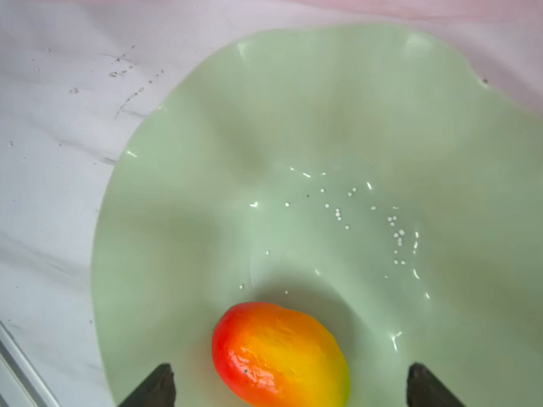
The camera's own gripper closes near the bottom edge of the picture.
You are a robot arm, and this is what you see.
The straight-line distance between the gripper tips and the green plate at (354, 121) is 12 centimetres.
